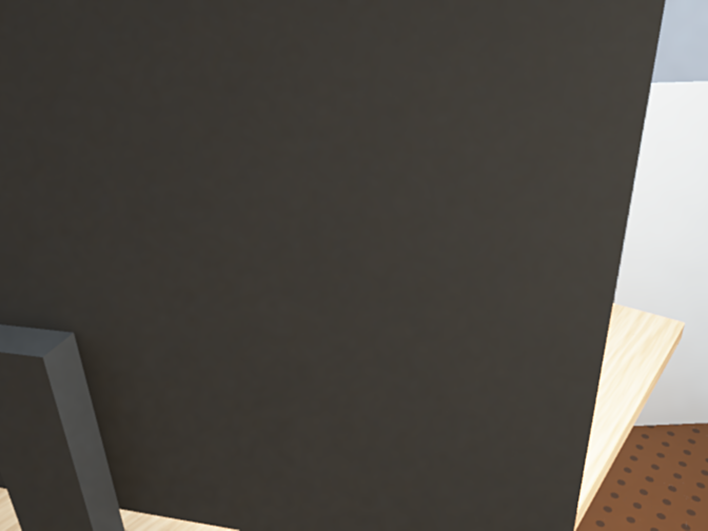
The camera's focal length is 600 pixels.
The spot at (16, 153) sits 0.299 meters from the camera.
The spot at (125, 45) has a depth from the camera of 0.263 meters.
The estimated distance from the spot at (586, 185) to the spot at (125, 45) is 0.204 meters.
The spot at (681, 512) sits 1.551 meters from the camera.
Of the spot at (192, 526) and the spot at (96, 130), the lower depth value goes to the spot at (96, 130).
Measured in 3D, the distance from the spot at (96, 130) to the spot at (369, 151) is 0.131 meters.
